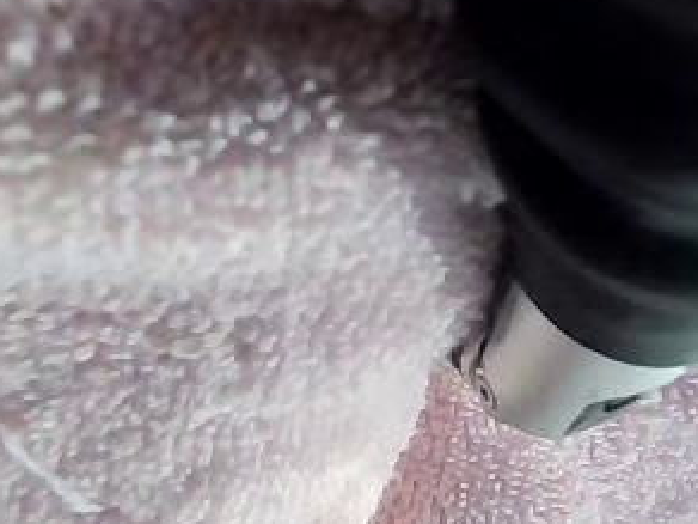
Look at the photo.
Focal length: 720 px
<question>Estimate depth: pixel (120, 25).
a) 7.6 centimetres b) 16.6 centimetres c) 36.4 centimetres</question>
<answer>a</answer>
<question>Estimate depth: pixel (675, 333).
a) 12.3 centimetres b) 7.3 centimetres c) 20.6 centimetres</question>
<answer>b</answer>
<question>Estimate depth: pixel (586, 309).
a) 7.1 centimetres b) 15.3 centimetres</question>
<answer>a</answer>
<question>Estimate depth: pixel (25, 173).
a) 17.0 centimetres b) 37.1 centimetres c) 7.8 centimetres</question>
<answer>c</answer>
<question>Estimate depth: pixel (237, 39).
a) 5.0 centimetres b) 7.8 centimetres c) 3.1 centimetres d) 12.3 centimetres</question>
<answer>b</answer>
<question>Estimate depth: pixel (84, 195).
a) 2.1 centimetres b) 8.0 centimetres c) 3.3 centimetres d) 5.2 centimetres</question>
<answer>b</answer>
